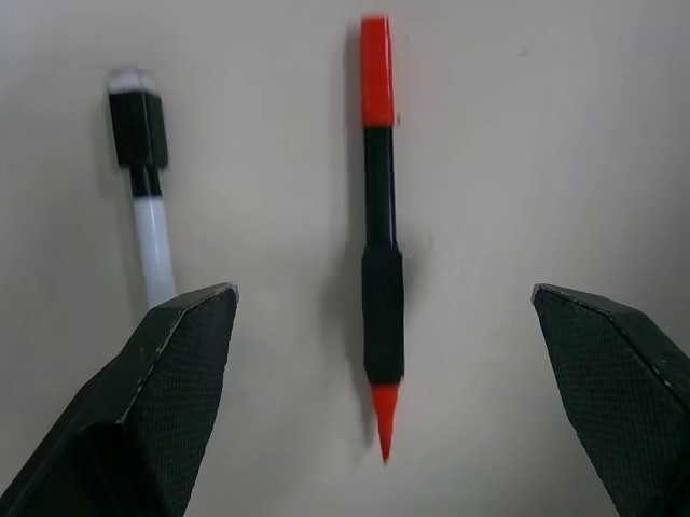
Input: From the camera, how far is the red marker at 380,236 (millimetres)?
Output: 130 mm.
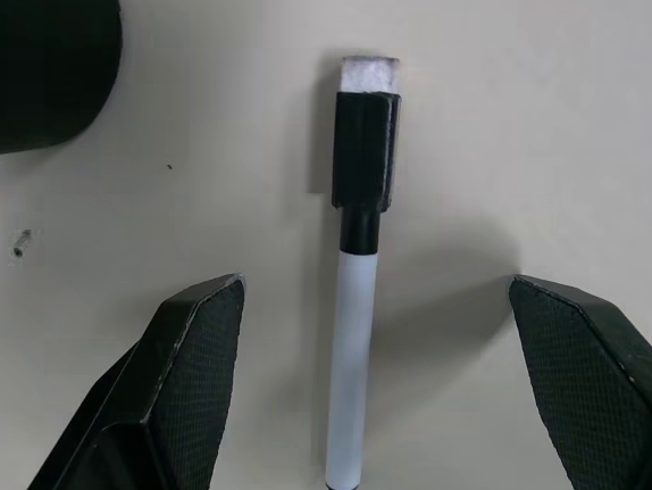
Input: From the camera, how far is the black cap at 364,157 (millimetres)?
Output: 88 mm.
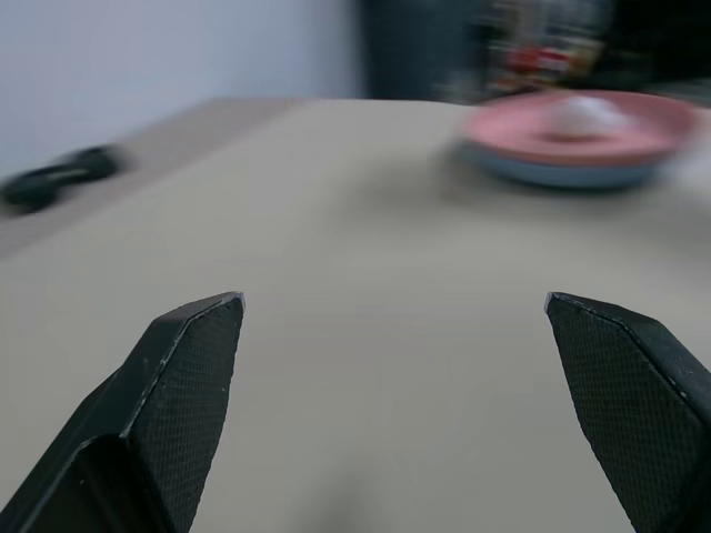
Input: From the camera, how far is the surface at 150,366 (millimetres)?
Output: 65 mm.
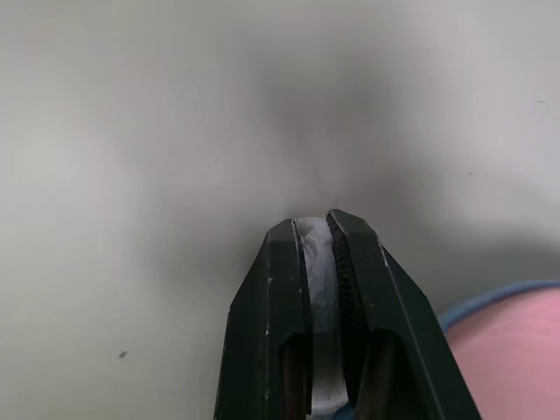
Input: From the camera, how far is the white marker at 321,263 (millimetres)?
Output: 76 mm.
